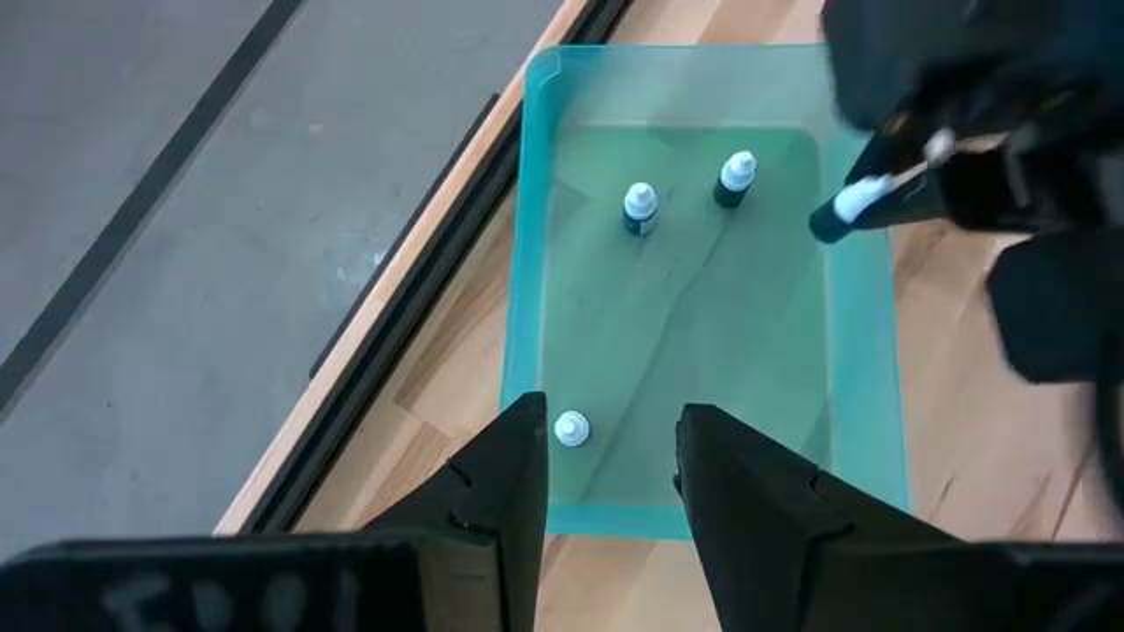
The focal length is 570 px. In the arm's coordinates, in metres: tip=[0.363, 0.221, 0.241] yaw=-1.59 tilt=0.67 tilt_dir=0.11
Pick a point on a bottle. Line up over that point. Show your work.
Bottle: pixel (740, 169)
Going straight down, the gripper lands at: (629, 479)
Offset right in the image ≈ 0.068 m
Offset up in the image ≈ 0.161 m
Image right, in the arm's axes = (cos(yaw), sin(yaw)) = (cos(-1.59), sin(-1.59)) = (-0.019, -1.000)
Image up, in the arm's axes = (-sin(yaw), cos(yaw)) = (1.000, -0.019)
Move = offset right × image right + offset up × image up = 0.068 × (-0.019, -1.000) + 0.161 × (1.000, -0.019) = (0.160, -0.071) m
New position = tip + move = (0.363, 0.221) + (0.160, -0.071) = (0.523, 0.150) m
Length of the move = √(0.160² + (-0.071)²) = 0.175 m
Already lined up (within 0.02 m)? 0.175 ≥ 0.02, so no
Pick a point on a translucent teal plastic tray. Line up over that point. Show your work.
Translucent teal plastic tray: pixel (712, 313)
Going straight down, the gripper lands at: (629, 479)
Offset right in the image ≈ 0.053 m
Offset up in the image ≈ 0.094 m
Image right, in the arm's axes = (cos(yaw), sin(yaw)) = (cos(-1.59), sin(-1.59)) = (-0.019, -1.000)
Image up, in the arm's axes = (-sin(yaw), cos(yaw)) = (1.000, -0.019)
Move = offset right × image right + offset up × image up = 0.053 × (-0.019, -1.000) + 0.094 × (1.000, -0.019) = (0.093, -0.055) m
New position = tip + move = (0.363, 0.221) + (0.093, -0.055) = (0.456, 0.166) m
Length of the move = √(0.093² + (-0.055)²) = 0.108 m
Already lined up (within 0.02 m)? 0.108 ≥ 0.02, so no
